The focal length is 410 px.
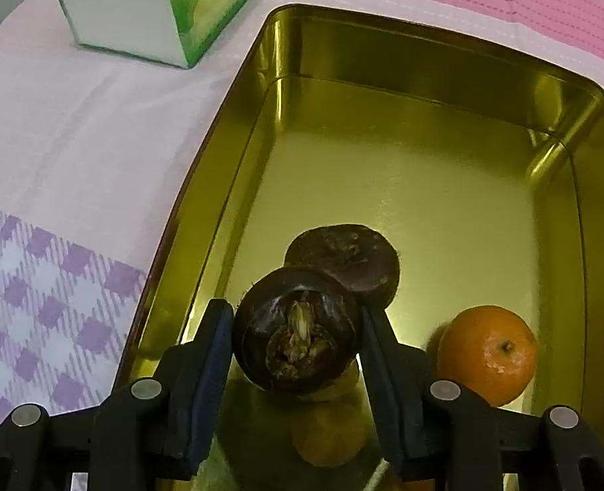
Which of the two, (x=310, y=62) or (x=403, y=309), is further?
(x=310, y=62)

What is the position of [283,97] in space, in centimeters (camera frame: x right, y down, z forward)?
(-0.9, -7.6, 20.1)

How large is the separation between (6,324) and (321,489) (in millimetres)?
153

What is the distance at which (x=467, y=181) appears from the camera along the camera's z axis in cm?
18.6

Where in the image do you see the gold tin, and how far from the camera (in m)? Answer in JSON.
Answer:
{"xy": [584, 126], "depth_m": 0.174}

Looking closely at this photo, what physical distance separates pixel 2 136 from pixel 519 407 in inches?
12.10

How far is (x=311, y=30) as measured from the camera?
0.581 feet

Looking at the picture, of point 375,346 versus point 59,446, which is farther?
point 375,346

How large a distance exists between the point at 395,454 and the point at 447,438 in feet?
0.036

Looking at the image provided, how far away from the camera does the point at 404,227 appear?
0.176 metres

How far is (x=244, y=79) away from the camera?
5.96 inches

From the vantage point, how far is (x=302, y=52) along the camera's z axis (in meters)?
0.191

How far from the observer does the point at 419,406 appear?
7.8 cm

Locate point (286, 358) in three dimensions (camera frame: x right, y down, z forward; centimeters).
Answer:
(-0.4, 3.0, 10.5)

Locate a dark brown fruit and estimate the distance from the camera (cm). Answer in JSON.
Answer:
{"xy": [296, 338], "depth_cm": 10.5}

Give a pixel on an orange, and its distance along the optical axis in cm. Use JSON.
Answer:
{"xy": [489, 353], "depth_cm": 12.7}

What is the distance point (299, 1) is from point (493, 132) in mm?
153

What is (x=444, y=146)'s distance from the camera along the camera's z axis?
0.193 meters

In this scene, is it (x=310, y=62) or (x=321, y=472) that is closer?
(x=321, y=472)

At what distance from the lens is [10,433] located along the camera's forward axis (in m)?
0.060
